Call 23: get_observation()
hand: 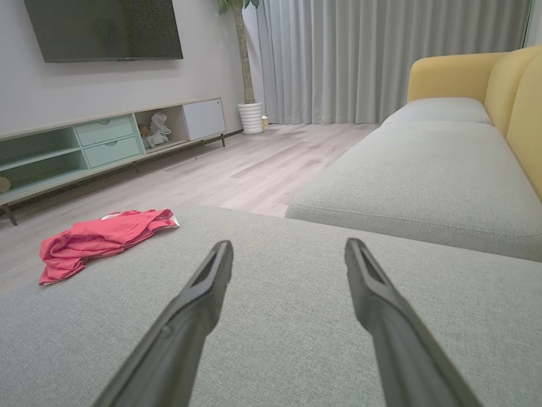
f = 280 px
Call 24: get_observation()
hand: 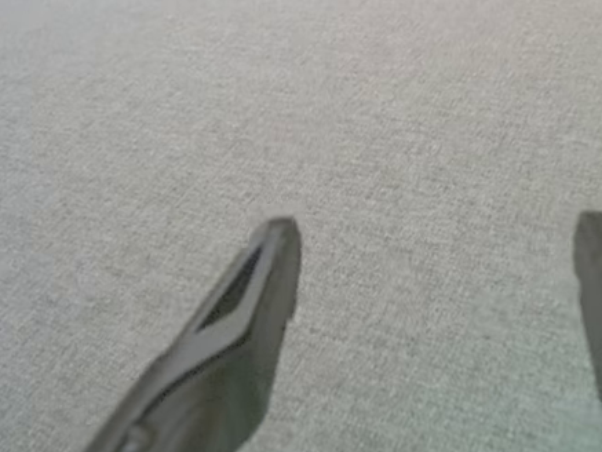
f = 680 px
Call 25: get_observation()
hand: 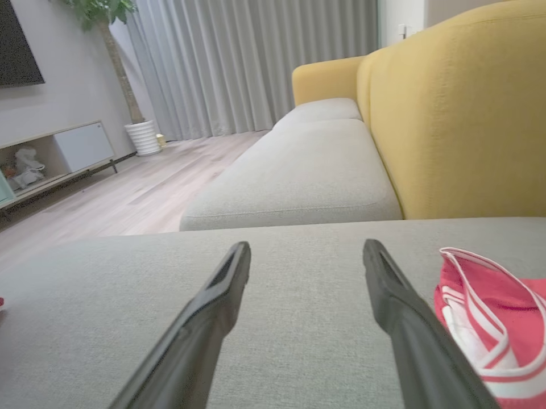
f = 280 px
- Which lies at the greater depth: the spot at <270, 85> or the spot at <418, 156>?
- the spot at <270, 85>
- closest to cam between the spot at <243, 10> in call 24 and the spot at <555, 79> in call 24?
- the spot at <555, 79> in call 24
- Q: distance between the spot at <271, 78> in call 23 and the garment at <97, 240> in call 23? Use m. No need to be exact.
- approximately 4.1 m
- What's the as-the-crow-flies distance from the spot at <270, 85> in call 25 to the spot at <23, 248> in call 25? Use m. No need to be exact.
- approximately 3.0 m
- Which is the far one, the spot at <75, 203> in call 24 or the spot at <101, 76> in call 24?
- the spot at <101, 76> in call 24
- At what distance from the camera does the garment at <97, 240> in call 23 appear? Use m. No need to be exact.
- approximately 0.5 m
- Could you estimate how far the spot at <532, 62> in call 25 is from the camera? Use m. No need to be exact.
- approximately 0.4 m
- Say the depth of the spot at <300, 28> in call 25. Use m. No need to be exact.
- approximately 3.4 m
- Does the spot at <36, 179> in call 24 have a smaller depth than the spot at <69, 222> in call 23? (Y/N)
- Y
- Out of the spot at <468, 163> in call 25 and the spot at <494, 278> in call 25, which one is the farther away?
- the spot at <468, 163> in call 25
